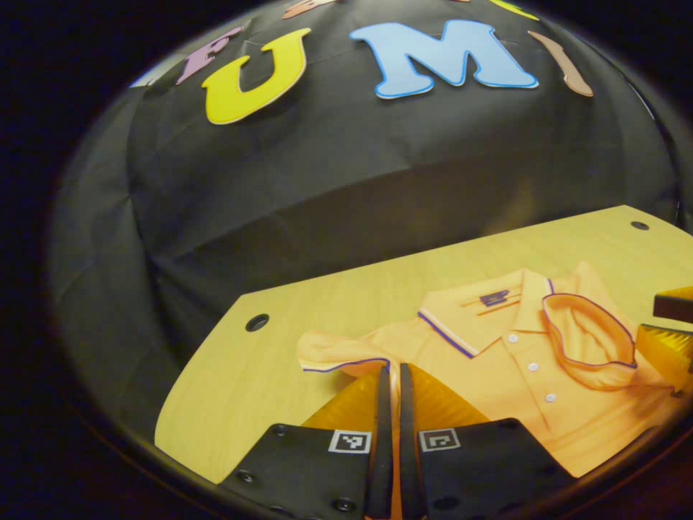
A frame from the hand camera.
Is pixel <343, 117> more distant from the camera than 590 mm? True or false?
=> False.
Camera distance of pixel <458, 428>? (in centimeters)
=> 5.4
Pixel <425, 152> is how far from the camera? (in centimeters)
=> 37.3
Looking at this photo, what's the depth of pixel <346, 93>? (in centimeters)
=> 35.2
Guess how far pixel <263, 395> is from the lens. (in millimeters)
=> 237
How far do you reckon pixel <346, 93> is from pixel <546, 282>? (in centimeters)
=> 52.1
